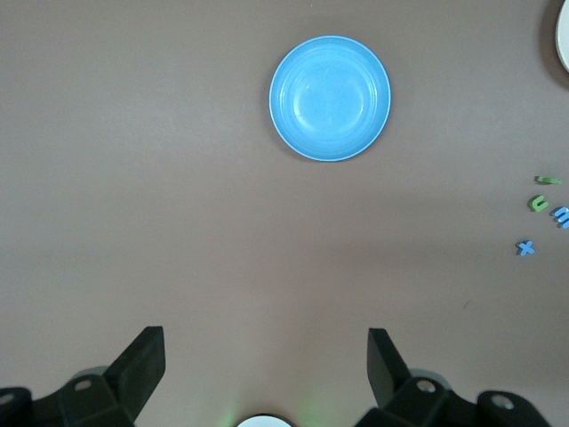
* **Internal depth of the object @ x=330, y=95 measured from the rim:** 0.018 meters
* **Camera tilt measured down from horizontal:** 80 degrees
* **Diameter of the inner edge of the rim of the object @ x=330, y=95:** 0.188 meters
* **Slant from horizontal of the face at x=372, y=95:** 19 degrees
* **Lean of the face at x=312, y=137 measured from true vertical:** 78 degrees
